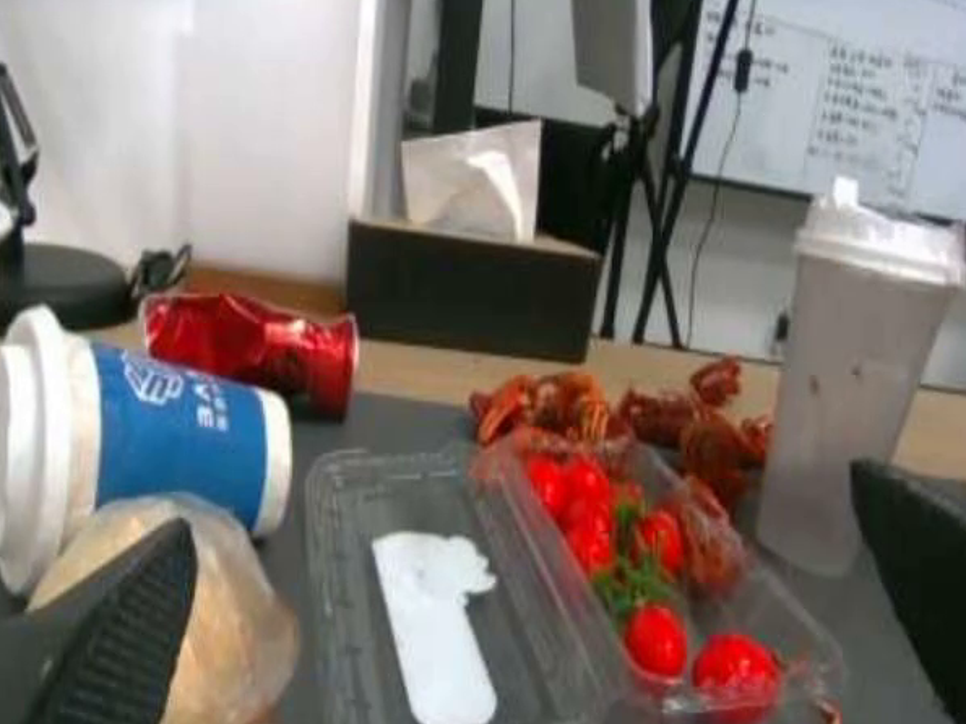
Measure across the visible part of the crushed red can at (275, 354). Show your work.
Actual size ≈ 13.0 cm
Opposite edges: (145, 332), (355, 368)
Size in pixels = √((355 - 145)² + (368 - 332)²) = 213 px
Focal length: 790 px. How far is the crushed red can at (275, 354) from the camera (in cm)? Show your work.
Depth = focal length · actual size / size in pixels = 790 · 13.0 / 213 = 48.2 cm
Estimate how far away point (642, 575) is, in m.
0.385
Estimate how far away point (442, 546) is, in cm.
40.5
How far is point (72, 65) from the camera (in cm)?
75.9
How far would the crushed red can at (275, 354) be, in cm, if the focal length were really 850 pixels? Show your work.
Depth = focal length · actual size / size in pixels = 850 · 13.0 / 213 = 51.9 cm
